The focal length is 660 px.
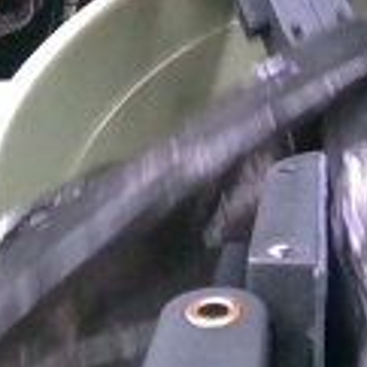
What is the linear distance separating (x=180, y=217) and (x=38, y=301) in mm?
23

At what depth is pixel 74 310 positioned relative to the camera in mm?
97

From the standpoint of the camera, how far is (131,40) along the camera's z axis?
0.23m

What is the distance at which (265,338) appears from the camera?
0.219 ft

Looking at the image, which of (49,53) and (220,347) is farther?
(49,53)

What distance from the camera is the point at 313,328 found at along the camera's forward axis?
76mm

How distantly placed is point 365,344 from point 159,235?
0.04m

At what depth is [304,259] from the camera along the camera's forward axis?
0.242ft

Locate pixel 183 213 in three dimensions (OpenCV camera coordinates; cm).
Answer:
(0.0, 0.5, 10.3)

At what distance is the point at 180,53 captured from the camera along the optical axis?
0.24 metres

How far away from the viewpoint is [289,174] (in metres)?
0.10

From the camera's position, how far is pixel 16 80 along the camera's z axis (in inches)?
7.94

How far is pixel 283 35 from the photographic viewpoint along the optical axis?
158mm

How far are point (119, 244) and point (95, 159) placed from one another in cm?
12.6

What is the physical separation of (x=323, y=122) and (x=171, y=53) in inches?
5.34

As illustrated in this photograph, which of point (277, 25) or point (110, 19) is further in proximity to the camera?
point (110, 19)

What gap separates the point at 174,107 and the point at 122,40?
34 mm

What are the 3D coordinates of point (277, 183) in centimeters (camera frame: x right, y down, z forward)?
(1.3, 0.0, 9.3)

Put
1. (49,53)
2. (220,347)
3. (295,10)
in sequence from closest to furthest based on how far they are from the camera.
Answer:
(220,347), (295,10), (49,53)

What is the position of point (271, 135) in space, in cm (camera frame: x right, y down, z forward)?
(1.5, -0.8, 11.1)

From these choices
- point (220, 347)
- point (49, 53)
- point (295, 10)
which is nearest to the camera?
point (220, 347)
